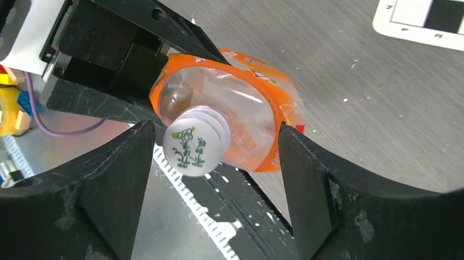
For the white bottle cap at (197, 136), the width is 3 cm.
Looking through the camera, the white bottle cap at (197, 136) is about 14 cm away.
